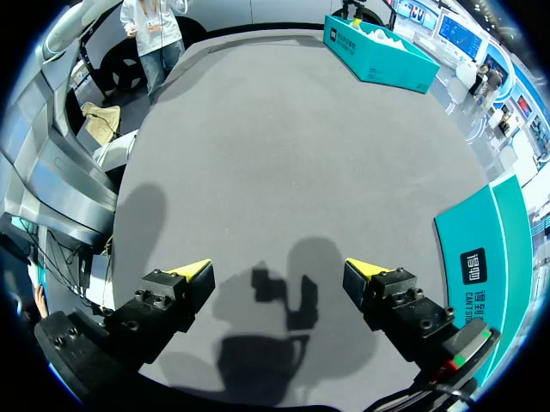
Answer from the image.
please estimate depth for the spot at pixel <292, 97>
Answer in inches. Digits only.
14.3
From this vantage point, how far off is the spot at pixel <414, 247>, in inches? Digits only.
8.9
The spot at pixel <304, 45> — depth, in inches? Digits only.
20.4
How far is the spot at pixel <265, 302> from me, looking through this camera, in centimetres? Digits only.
20.9
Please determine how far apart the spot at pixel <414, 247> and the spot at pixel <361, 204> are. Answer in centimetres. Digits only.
12.1
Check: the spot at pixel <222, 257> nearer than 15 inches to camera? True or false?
true
